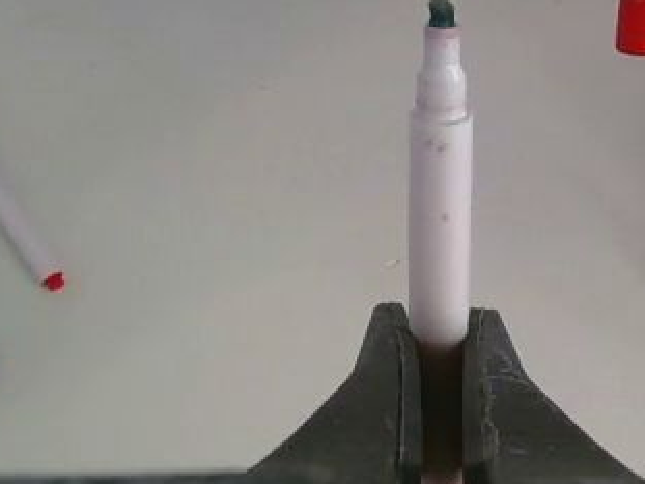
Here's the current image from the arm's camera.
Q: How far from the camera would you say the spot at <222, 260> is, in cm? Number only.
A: 39.5
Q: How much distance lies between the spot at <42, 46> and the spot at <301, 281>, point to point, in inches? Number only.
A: 6.6
